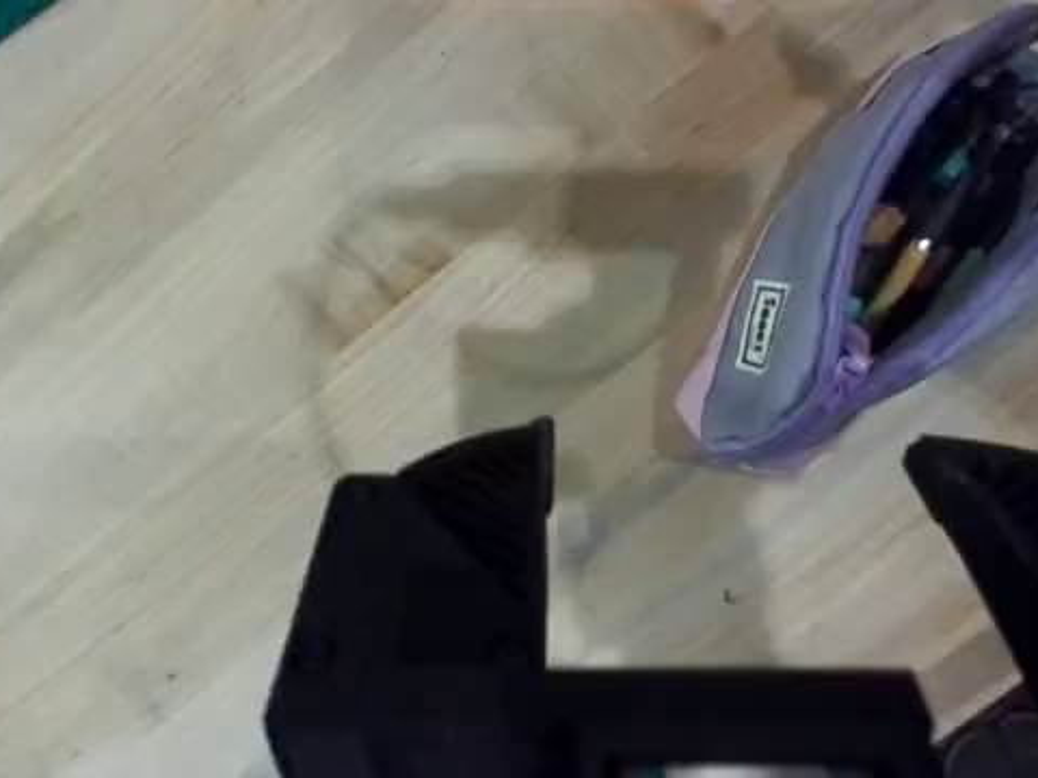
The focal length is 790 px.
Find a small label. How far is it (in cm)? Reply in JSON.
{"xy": [770, 290], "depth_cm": 33.2}
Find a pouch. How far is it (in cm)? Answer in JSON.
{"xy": [790, 374], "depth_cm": 32.0}
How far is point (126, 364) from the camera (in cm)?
38.7
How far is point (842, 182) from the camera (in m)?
0.321
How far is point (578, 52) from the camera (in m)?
0.373
